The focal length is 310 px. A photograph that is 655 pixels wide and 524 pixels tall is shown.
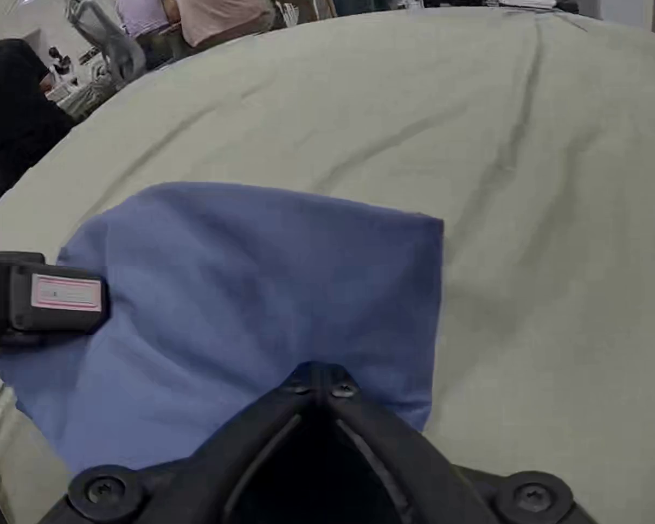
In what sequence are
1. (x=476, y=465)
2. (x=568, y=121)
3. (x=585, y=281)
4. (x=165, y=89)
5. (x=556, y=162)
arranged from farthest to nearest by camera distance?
(x=165, y=89) → (x=568, y=121) → (x=556, y=162) → (x=585, y=281) → (x=476, y=465)

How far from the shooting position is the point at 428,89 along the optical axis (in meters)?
0.269

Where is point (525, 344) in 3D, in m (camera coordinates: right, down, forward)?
(0.083, 0.037, 0.111)

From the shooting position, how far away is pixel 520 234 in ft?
0.471

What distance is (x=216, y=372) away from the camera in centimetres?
11.9

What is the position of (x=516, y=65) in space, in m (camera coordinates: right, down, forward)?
(0.234, -0.233, 0.278)

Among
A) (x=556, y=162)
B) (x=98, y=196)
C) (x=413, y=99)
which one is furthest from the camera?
(x=98, y=196)

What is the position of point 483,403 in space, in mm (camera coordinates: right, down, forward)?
(60, 56, 103)

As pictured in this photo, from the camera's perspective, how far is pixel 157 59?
134.2cm

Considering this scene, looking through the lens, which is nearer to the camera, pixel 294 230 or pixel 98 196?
pixel 294 230

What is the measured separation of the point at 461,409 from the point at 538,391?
3.3cm

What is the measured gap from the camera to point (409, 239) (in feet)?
0.382

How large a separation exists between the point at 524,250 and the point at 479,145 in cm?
9.8

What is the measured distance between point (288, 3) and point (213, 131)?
4.475 feet

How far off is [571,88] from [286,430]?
388 mm

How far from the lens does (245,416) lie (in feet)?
0.262

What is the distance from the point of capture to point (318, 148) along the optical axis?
23.5 cm

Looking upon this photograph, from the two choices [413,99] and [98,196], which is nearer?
[413,99]

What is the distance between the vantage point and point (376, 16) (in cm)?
61.7

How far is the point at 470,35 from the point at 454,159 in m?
0.385

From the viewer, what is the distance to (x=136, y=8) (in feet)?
3.624

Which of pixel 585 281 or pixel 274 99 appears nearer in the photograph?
pixel 585 281

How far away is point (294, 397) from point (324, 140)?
20.9 cm
